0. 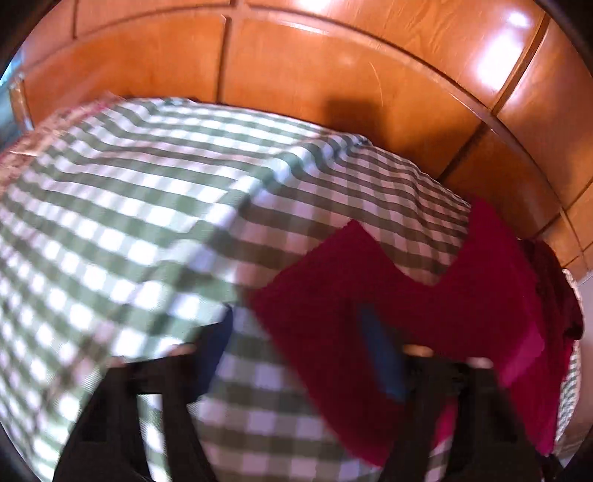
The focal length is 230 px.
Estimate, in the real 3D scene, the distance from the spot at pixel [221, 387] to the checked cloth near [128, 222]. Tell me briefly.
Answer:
11.5 centimeters
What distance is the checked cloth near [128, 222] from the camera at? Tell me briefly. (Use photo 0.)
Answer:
Roughly 12.0 centimeters from the viewpoint.
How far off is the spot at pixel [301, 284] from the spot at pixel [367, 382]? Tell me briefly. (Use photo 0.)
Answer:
Around 7.3 centimeters.
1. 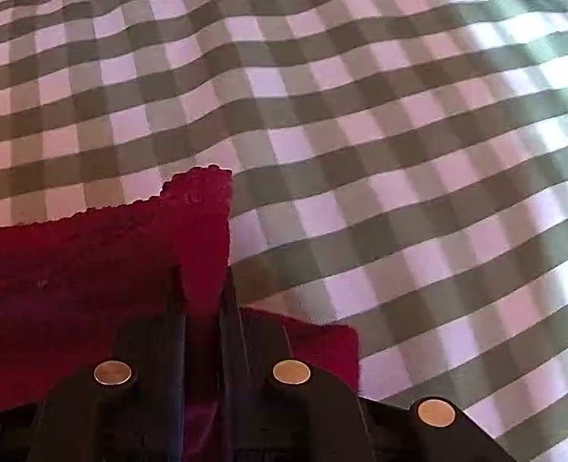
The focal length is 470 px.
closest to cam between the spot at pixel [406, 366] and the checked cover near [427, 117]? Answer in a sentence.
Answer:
The spot at pixel [406, 366] is closest.
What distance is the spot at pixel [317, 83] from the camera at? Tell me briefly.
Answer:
About 18.0 centimeters.
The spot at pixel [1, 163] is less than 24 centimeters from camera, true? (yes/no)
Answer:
yes
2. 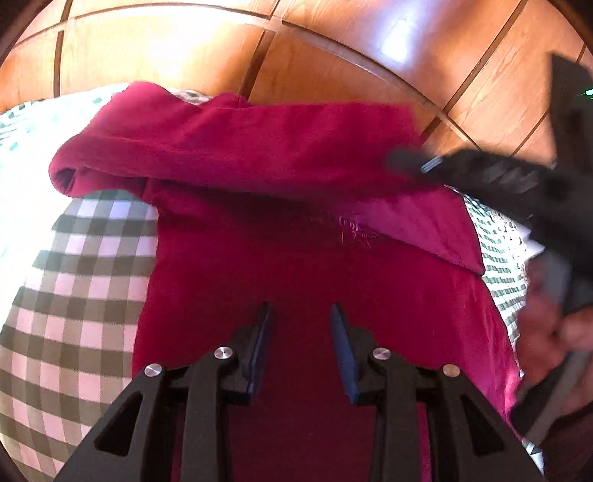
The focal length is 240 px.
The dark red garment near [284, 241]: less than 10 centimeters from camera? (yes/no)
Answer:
no
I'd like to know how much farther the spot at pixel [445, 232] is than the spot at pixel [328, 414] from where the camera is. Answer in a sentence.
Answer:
Depth difference is 16.8 centimeters.
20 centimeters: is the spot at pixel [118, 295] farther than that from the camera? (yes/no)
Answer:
no
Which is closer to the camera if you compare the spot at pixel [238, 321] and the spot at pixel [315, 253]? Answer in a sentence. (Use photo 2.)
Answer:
It's the spot at pixel [238, 321].
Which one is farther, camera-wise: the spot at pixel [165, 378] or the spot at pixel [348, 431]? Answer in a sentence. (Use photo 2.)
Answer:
The spot at pixel [348, 431] is deeper.
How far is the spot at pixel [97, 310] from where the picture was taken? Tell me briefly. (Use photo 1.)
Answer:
Close to 11.9 centimeters.
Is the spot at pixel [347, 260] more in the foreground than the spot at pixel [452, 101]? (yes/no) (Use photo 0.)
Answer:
yes
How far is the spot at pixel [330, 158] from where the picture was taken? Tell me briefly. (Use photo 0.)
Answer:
Maybe 21.5 centimeters.
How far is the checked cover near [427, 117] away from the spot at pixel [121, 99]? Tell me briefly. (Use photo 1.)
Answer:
approx 12.3 centimeters
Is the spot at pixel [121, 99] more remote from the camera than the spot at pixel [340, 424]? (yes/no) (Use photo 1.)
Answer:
yes
